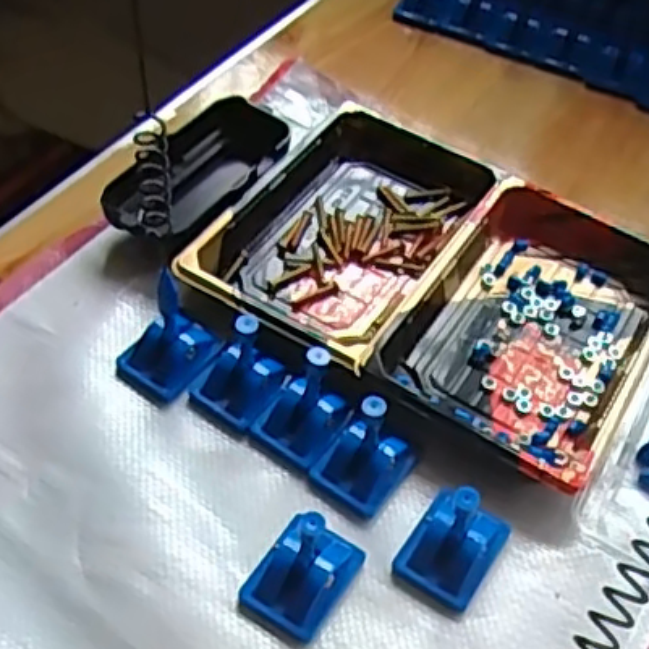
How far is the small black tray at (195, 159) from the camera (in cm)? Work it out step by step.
Edges: (115, 228), (269, 112)
Real size ≈ 10.3 cm
Apparent size = √((269 − 115)² + (228 − 112)²) = 193 px
Focal length ≈ 900 px
Depth = focal length × real size / apparent size = 900 × 10.3 / 193 = 48.0 cm
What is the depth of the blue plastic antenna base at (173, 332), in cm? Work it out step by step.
Edges: (178, 288), (117, 376)
Real size ≈ 4.8 cm
Apparent size = √((178 − 117)² + (376 − 288)²) = 107 px
Depth = focal length × real size / apparent size = 900 × 4.8 / 107 = 40.4 cm
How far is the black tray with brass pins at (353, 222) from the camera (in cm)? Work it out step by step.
Edges: (399, 126), (269, 327)
Real size ≈ 12.4 cm
Apparent size = √((399 − 269)² + (327 − 126)²) = 239 px
Depth = focal length × real size / apparent size = 900 × 12.4 / 239 = 46.7 cm
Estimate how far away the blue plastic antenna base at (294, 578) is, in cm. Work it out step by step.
Edges: (324, 518), (255, 620)
Real size ≈ 4.7 cm
Apparent size = √((324 − 255)² + (620 − 518)²) = 123 px
Depth = focal length × real size / apparent size = 900 × 4.7 / 123 = 34.4 cm
